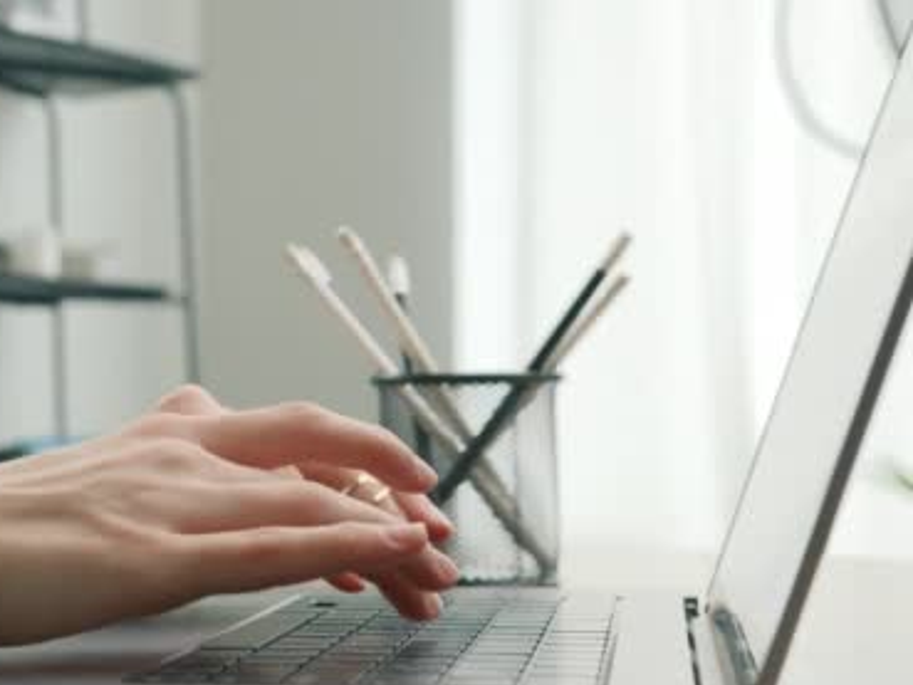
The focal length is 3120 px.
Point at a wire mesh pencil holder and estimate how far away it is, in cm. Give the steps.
Pixel: (501, 471)
Endpoints: (446, 374), (540, 582)
Size in the image = √((540 − 446)² + (582 − 374)²) = 228 px
Actual size ≈ 12.0 cm
Distance = focal length × actual size ÷ size in the image = 3120 × 12.0 ÷ 228 = 164.2 cm
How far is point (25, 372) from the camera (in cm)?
400.1
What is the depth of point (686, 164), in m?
3.89
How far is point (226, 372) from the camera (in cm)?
436.1
